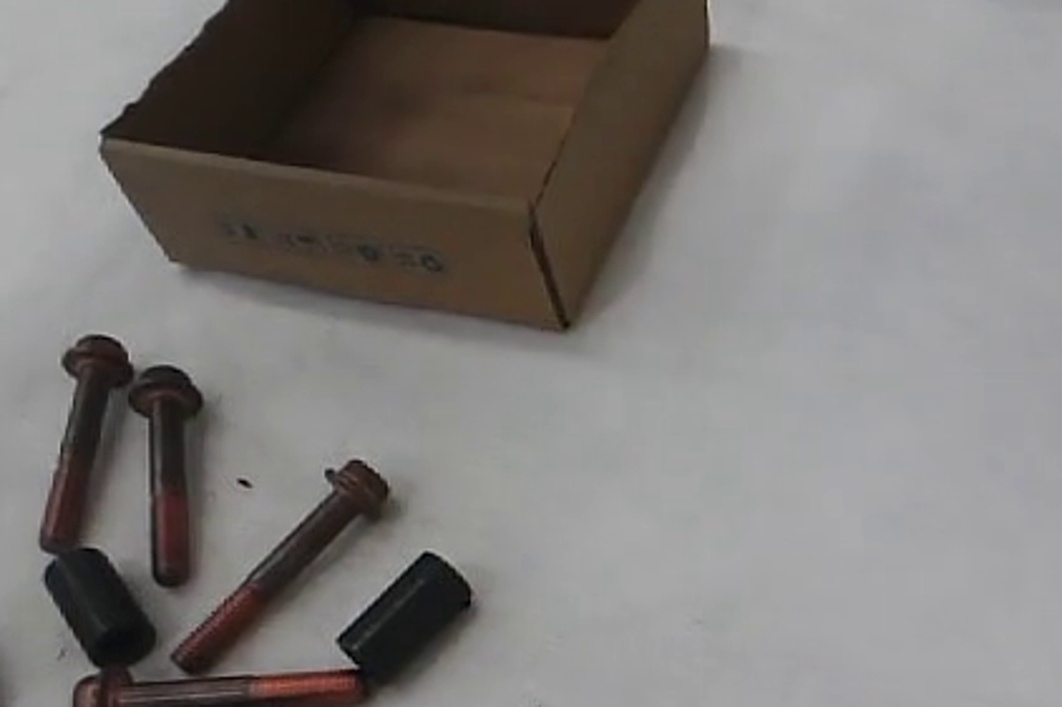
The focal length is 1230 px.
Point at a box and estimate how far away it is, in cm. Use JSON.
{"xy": [413, 142], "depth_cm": 44.2}
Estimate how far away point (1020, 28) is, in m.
0.439
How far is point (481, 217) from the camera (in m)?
0.353
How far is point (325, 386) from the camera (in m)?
0.386
